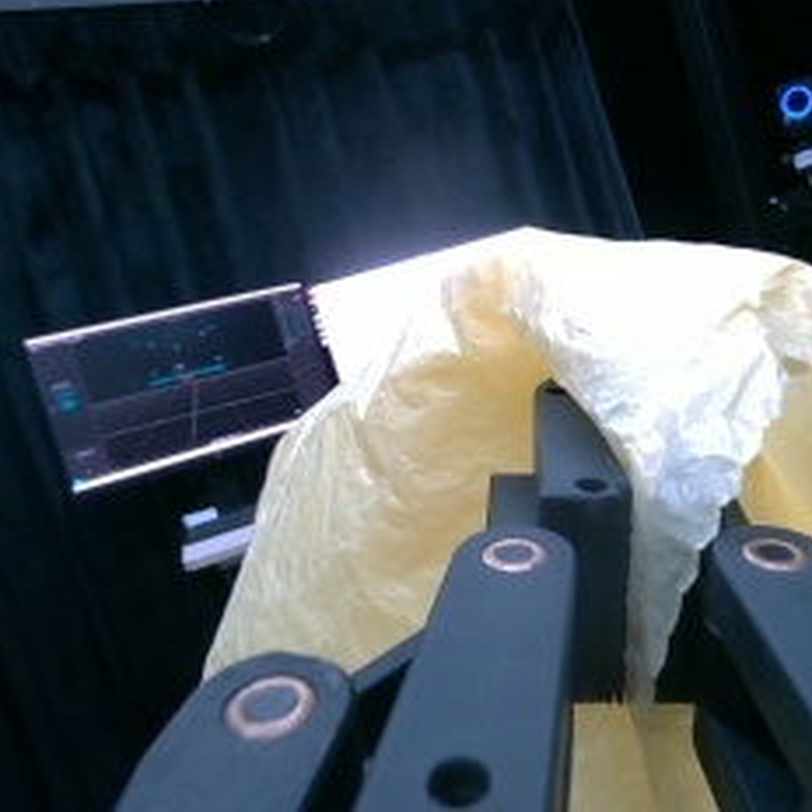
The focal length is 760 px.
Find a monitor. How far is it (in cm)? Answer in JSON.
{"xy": [180, 383], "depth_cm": 170.6}
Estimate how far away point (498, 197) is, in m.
2.278
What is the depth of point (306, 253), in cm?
204.7
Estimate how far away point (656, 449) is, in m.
0.082
